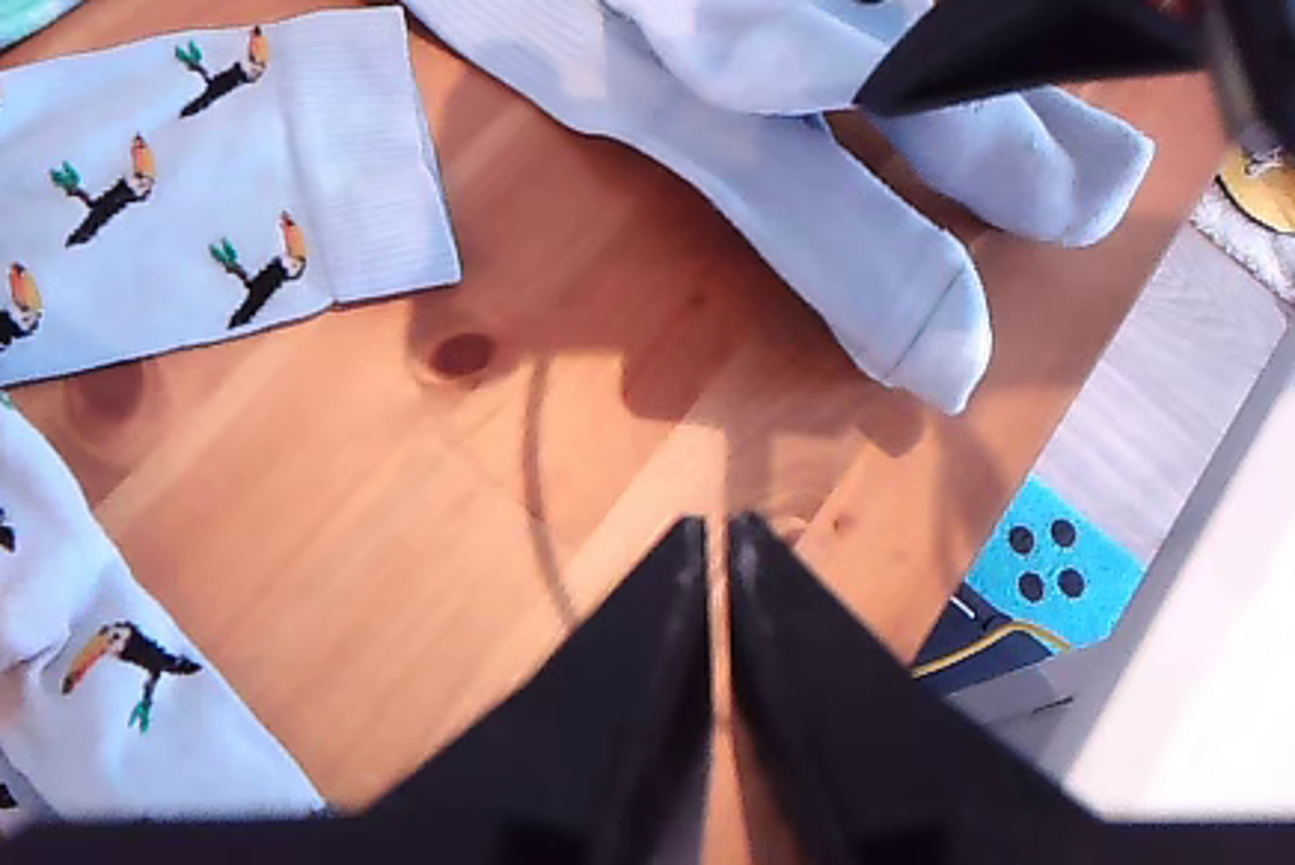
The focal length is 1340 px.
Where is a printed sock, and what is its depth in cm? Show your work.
Pixel: (194, 188)
Opposite edges: (127, 46), (193, 342)
Apparent size = sqrt((193 - 127)^2 + (342 - 46)^2) = 303 px
Actual size ≈ 7.9 cm
Depth = focal length * actual size / apparent size = 1340 * 7.9 / 303 = 34.9 cm
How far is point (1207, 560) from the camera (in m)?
0.370
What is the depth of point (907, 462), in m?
0.369
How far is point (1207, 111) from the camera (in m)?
0.446
